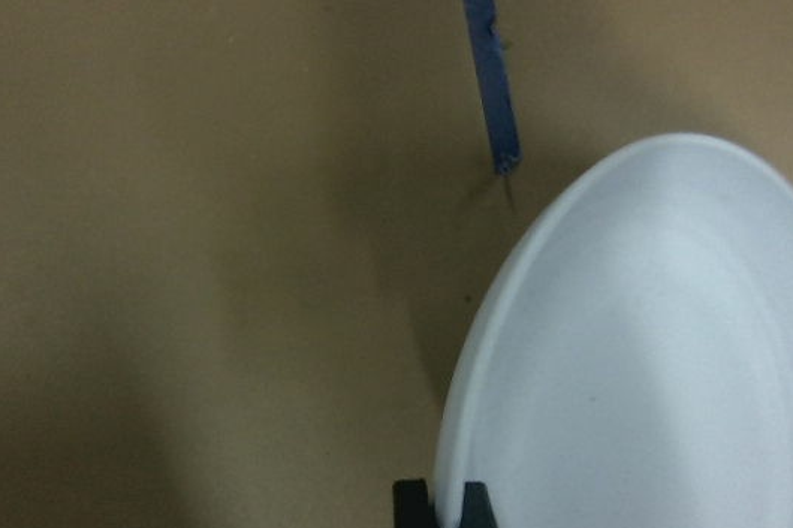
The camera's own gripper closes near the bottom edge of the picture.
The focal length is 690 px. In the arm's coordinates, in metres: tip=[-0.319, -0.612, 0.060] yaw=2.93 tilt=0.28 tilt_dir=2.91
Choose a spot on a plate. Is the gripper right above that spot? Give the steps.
Plate: at (654, 401)
Going straight down, the gripper lands at: (368, 434)
Offset right in the picture ≈ 0.085 m
Offset up in the picture ≈ 0.010 m
Picture right, in the arm's axes = (cos(yaw), sin(yaw)) = (cos(2.93), sin(2.93)) = (-0.978, 0.210)
Picture up, in the arm's axes = (-sin(yaw), cos(yaw)) = (-0.210, -0.978)
Move = offset right × picture right + offset up × picture up = 0.085 × (-0.978, 0.210) + 0.010 × (-0.210, -0.978) = (-0.085, 0.008) m
New position = tip + move = (-0.319, -0.612) + (-0.085, 0.008) = (-0.404, -0.604) m
Distance to move = √((-0.085)² + 0.008²) = 0.085 m
Lined up (within 0.02 m)? 0.085 ≥ 0.02, so no
